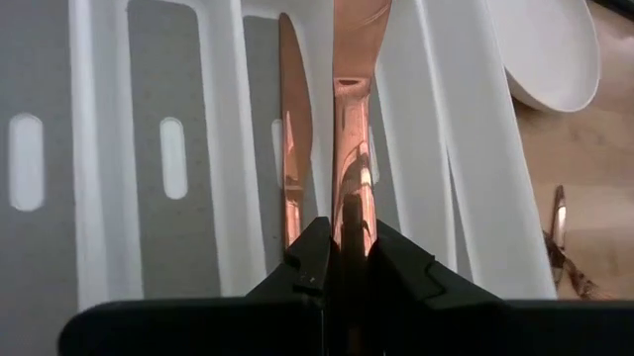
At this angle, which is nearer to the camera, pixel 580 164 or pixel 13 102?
pixel 13 102

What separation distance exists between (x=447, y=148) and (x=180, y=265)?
180 mm

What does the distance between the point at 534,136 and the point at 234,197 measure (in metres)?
0.32

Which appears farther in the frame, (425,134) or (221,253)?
(425,134)

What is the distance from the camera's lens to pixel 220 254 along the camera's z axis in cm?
16.8

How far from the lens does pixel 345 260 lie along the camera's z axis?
8.4 centimetres

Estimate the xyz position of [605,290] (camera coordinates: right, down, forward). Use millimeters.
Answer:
(317, 121, 352)

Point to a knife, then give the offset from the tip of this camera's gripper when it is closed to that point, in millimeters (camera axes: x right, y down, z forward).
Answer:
(353, 148), offset (-1, -28, -19)

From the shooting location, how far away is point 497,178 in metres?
0.22

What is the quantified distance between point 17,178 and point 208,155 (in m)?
0.08

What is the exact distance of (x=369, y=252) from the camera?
0.285ft

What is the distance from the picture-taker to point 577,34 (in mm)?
353

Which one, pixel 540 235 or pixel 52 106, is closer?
pixel 52 106

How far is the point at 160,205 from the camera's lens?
16.2 cm

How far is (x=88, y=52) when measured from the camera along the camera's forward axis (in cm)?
15.8

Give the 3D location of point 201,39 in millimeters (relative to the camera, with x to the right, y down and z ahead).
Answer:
(-68, -82, 184)

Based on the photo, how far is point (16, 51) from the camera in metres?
0.15

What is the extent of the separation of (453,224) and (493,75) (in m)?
0.11
